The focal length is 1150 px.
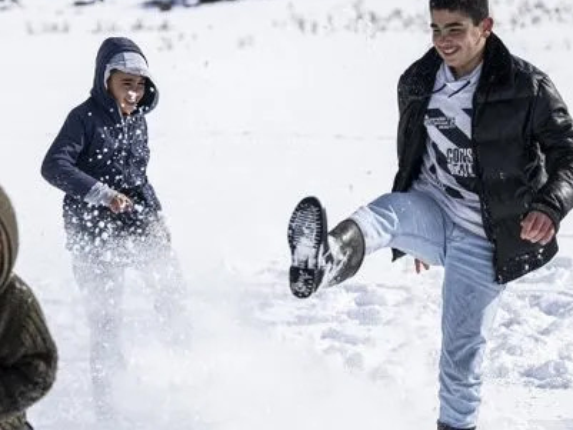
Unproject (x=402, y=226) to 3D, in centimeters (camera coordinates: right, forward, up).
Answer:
(38, 388, -4)

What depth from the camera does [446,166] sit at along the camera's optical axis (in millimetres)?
3921

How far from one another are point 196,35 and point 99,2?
868 centimetres

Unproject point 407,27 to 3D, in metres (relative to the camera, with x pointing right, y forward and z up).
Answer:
(2.14, 20.72, 3.32)

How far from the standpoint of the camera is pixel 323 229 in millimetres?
3579

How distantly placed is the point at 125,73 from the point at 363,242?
1.44m

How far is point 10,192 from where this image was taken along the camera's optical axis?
9808mm

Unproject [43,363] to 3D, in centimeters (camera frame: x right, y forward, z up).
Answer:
(-56, 260, -34)

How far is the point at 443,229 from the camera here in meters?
3.97

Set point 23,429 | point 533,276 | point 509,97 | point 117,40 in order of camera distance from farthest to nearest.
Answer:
point 533,276
point 117,40
point 509,97
point 23,429

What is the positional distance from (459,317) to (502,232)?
0.34 meters

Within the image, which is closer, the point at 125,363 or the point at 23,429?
the point at 23,429

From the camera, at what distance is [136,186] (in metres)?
4.87

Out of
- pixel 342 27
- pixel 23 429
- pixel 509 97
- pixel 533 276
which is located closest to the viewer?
pixel 23 429

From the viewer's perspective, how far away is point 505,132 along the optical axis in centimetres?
367

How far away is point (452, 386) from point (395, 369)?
1727 mm

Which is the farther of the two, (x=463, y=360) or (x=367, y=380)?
(x=367, y=380)

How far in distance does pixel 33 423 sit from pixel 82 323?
5.00 ft

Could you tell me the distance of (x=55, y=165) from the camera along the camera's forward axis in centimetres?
460

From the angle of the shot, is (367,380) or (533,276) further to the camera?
(533,276)

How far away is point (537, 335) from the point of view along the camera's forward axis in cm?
623

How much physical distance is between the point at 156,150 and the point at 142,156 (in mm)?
7307

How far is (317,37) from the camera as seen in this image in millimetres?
19864
